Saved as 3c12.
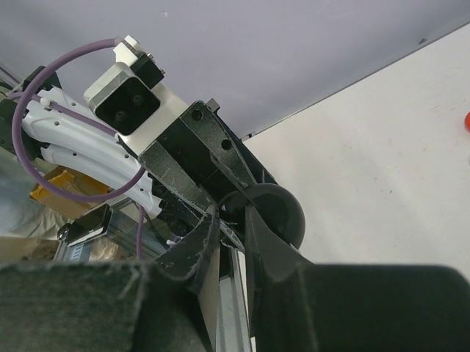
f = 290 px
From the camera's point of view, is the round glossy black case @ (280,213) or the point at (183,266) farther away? the round glossy black case @ (280,213)
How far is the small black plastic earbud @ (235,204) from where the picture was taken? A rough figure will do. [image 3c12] about 15 centimetres
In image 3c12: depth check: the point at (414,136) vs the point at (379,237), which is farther the point at (414,136)
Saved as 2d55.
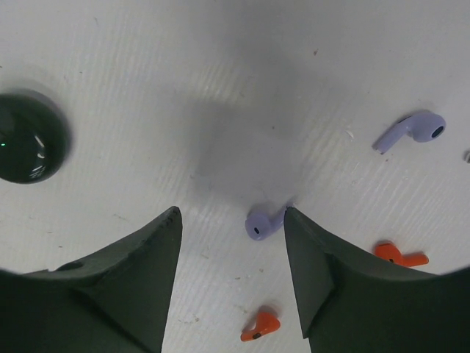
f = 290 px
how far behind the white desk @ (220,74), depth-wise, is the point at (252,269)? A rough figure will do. about 4 centimetres
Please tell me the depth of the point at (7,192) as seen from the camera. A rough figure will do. about 18 centimetres
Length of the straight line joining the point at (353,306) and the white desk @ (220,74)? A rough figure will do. about 12 centimetres
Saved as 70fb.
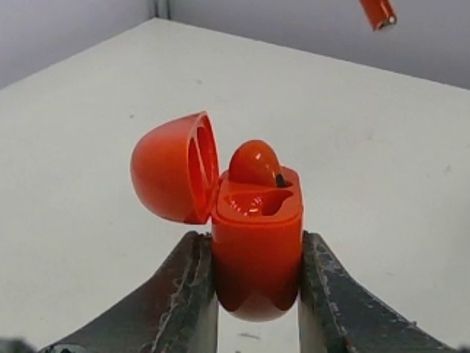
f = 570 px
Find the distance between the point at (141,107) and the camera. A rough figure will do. about 69 centimetres
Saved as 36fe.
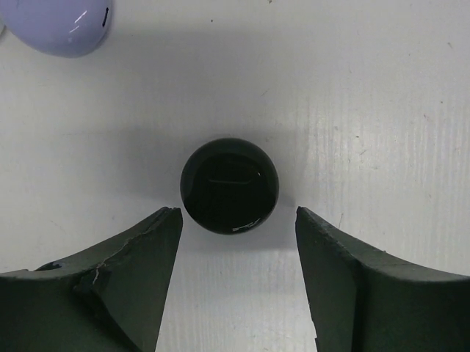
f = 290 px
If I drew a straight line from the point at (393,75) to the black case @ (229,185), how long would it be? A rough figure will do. about 10 centimetres
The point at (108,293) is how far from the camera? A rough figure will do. about 7 centimetres
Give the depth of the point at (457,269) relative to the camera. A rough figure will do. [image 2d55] about 18 centimetres
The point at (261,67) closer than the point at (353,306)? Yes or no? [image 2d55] no
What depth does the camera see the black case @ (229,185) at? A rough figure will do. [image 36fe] about 14 centimetres
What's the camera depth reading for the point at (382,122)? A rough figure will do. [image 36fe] about 15 centimetres
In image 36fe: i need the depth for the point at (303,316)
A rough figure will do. about 17 centimetres
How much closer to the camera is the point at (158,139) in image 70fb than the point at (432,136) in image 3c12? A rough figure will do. 33 centimetres
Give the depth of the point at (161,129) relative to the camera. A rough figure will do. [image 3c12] about 23 centimetres
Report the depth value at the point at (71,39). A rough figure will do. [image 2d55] about 15 centimetres
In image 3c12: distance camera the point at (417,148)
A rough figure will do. about 46 centimetres
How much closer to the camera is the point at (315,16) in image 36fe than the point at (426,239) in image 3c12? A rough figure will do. 24 centimetres
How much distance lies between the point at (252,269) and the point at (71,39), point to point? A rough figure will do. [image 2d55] about 17 centimetres
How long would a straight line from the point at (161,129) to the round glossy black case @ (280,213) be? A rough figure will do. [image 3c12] about 13 centimetres
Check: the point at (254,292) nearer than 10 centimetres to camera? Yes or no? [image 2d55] no
